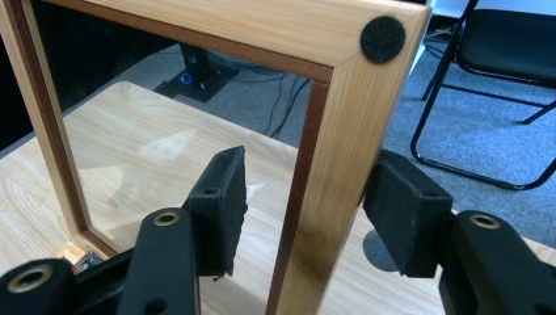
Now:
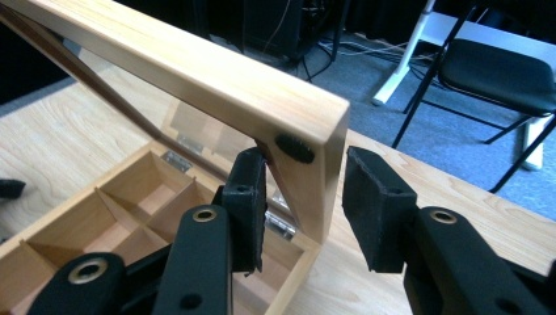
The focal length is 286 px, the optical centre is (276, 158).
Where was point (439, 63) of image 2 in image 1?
[458, 41]
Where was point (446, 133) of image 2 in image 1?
[474, 117]
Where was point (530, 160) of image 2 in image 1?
out of view
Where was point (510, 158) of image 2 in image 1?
[555, 138]
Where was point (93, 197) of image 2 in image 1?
out of view
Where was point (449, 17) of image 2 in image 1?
out of view
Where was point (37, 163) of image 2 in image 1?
out of view
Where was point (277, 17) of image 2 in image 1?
hidden
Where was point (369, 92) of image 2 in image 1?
hidden
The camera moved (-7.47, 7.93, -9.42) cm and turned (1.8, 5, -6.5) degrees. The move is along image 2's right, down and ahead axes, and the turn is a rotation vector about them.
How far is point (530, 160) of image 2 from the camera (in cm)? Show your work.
Match in image 1: out of view, so can't triangulate
Depth ≈ 127.7 cm
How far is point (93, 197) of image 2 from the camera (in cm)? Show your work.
Match in image 1: out of view, so can't triangulate
Depth ≈ 28.7 cm
